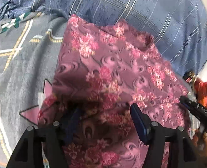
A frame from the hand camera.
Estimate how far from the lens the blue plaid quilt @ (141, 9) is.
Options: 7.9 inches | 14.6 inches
7.9 inches

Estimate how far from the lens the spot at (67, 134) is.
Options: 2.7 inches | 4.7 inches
2.7 inches

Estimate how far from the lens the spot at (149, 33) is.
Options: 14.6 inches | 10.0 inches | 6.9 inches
10.0 inches

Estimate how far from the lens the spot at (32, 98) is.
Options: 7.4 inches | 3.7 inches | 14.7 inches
3.7 inches

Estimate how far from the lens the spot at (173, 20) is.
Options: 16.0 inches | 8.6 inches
8.6 inches

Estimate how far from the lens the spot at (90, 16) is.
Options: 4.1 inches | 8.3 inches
8.3 inches

